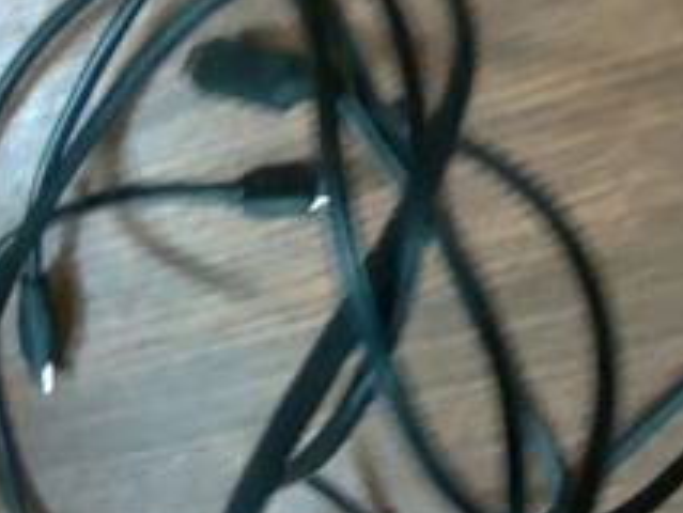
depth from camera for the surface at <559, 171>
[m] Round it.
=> Roughly 0.21 m from the viewpoint.
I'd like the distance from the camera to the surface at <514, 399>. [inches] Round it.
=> Estimated at 9 in.
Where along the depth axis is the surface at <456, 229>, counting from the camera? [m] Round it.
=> It's 0.21 m away.
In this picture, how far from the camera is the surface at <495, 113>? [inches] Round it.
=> Maybe 8 in.
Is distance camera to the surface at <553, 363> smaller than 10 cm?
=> no
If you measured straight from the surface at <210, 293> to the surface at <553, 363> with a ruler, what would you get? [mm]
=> Somewhere around 76 mm.
